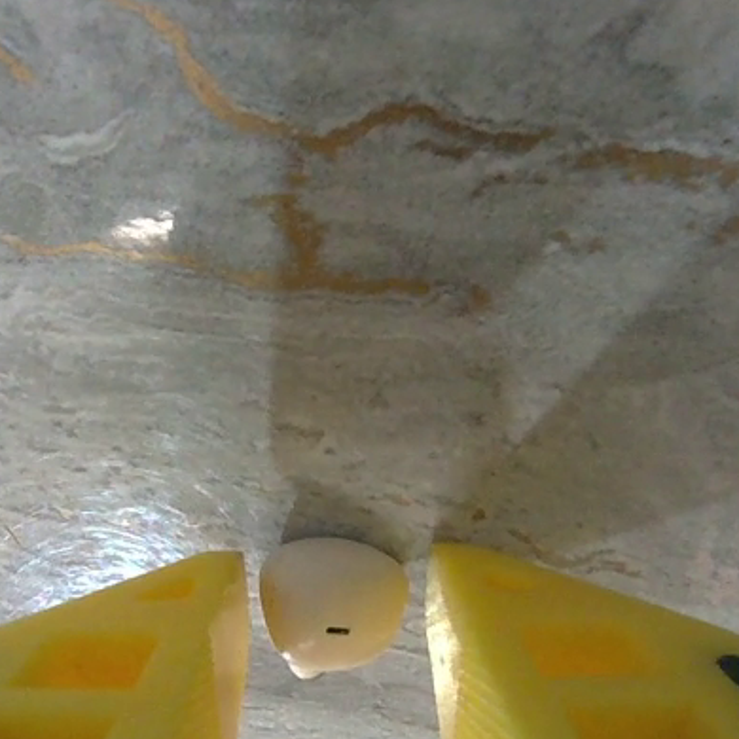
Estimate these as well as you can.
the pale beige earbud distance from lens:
87 millimeters
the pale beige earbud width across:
18 millimeters
